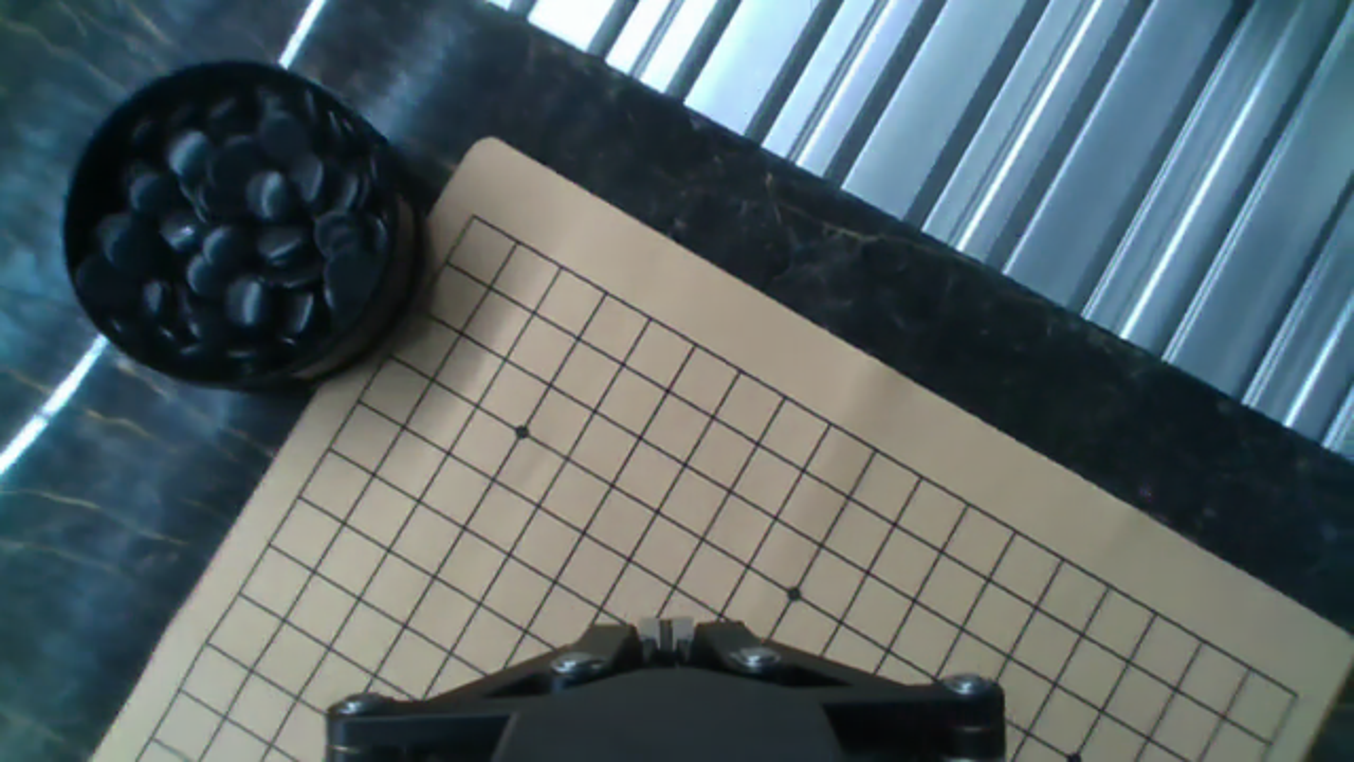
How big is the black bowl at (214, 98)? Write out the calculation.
Physical size ≈ 12.9 cm
Edge pixels: (244, 62), (244, 386)
Size in pixels = 386 − 62 = 324 px
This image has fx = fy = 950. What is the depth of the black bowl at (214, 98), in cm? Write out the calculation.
Distance from the camera = focal length × physical size ÷ size in pixels = 950 × 12.9 ÷ 324 = 37.8 cm
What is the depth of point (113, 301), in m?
0.373
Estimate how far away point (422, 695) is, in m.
0.406
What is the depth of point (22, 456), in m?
0.416
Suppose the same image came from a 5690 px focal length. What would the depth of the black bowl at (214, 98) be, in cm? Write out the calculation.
Distance from the camera = focal length × physical size ÷ size in pixels = 5690 × 12.9 ÷ 324 = 226.5 cm
